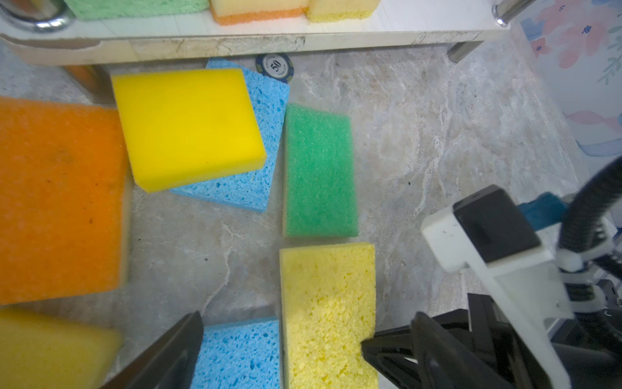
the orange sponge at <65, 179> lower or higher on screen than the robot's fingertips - Higher
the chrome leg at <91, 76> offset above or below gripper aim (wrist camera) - 3.6 inches up
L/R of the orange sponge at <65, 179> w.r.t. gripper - Left
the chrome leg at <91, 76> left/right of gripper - Left
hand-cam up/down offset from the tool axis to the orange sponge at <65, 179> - 1.5 inches up
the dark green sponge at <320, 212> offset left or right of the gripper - 0.6 inches to the right
